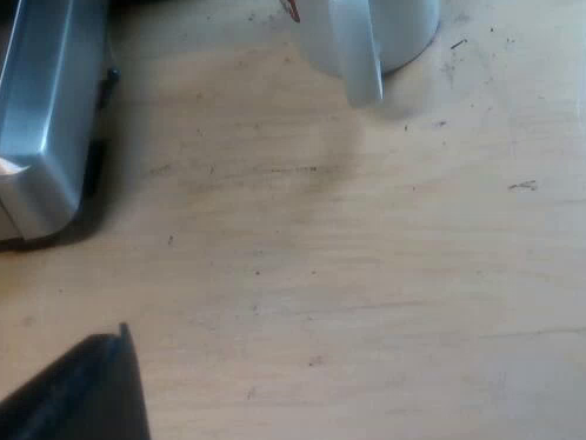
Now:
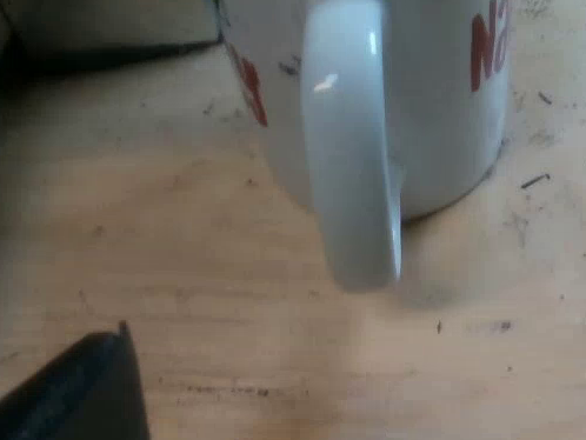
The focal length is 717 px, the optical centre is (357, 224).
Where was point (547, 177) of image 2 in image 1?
[465, 41]
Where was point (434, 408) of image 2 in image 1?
[406, 166]
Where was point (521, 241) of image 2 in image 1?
[450, 79]
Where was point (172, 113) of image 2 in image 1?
[227, 21]
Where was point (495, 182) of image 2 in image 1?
[435, 47]
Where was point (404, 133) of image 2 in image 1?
[379, 18]
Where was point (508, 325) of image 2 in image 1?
[444, 122]
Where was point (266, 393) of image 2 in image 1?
[315, 168]
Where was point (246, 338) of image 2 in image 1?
[299, 144]
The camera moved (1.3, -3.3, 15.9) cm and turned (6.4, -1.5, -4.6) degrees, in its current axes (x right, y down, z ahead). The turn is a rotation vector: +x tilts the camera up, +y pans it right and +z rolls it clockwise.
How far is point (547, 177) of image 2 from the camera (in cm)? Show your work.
In image 1: (465, 41)
Lens distortion: small
Corrected for the turn = (465, 41) rotated by (-6.4, 1.5, 4.6) degrees = (493, 133)
Parallax in x = 493 − 547 = -54 px
Pixels from centre = 493 − 357 = 136 px
Depth = (focal length × move right − pixels from centre × move ahead) ÷ parallax = (717 × 1.3 − 136 × 15.9) ÷ (-54) = (932.1 − 2162.4) ÷ (-54) = -1230.3 ÷ (-54) = 22.8 cm
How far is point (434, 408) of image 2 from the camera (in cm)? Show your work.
In image 1: (406, 166)
Lens distortion: small
Corrected for the turn = (406, 166) rotated by (-6.4, 1.5, 4.6) degrees = (426, 251)
Parallax in y = 251 − 408 = -157 px
Pixels from centre = 251 − 224 = 27 px
Depth = (focal length × move down − pixels from centre × move ahead) ÷ parallax = (717 × (-3.3) − 27 × 15.9) ÷ (-157) = (-2366.1 − 429.3) ÷ (-157) = -2795.4 ÷ (-157) = 17.8 cm
